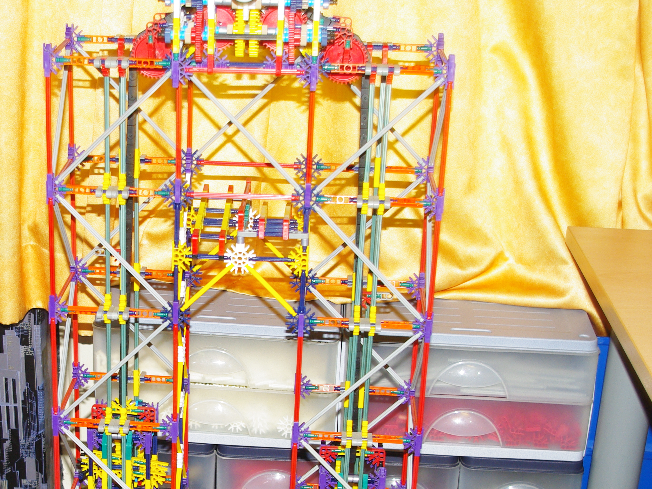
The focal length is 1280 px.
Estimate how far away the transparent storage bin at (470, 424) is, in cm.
212.8
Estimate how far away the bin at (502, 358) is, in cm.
209.0
